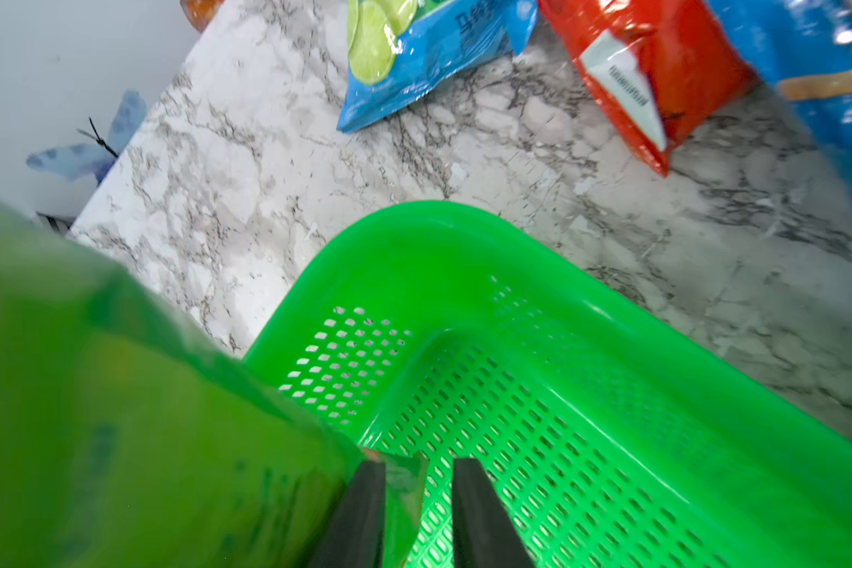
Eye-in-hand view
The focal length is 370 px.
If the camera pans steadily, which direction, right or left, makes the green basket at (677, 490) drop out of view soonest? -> left
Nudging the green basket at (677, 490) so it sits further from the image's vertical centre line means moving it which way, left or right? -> right
